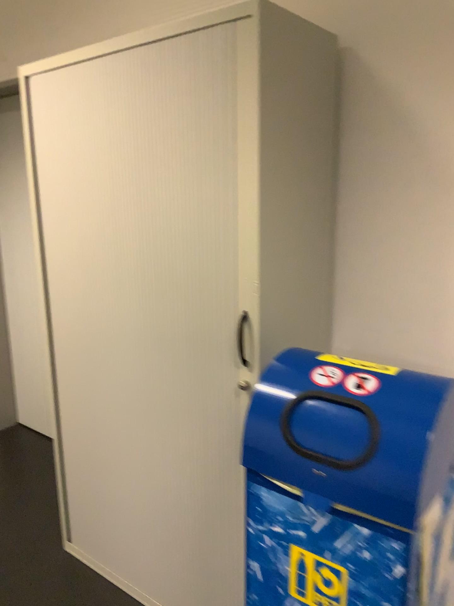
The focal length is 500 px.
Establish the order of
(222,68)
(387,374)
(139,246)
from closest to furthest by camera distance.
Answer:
(387,374), (222,68), (139,246)

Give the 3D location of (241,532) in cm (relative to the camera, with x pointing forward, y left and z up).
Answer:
(142, -4, -66)

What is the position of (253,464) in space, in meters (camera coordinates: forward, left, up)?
(1.08, -0.06, -0.36)

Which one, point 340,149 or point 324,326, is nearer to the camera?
point 340,149

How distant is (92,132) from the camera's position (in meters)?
1.55

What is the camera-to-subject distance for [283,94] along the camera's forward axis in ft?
4.26

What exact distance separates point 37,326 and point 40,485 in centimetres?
84

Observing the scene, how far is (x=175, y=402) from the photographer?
1.54 m

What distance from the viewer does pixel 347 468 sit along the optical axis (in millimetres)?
953

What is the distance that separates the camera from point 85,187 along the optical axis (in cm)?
162

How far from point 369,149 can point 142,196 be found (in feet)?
2.22

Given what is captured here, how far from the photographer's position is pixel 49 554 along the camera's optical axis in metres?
2.09

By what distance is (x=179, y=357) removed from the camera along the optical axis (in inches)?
58.7

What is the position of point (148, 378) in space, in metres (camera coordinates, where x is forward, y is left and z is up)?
(1.59, 0.24, -0.26)

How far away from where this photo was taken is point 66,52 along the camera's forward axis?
1605mm

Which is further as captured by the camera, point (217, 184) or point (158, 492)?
point (158, 492)

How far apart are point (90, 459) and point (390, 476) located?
130 centimetres

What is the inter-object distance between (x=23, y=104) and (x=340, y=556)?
1670mm

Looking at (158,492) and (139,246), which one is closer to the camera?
(139,246)

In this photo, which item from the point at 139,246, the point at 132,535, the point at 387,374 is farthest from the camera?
the point at 132,535

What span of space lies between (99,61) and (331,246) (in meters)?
0.89

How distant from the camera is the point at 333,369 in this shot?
1.08 metres

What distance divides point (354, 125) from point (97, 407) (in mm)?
1268
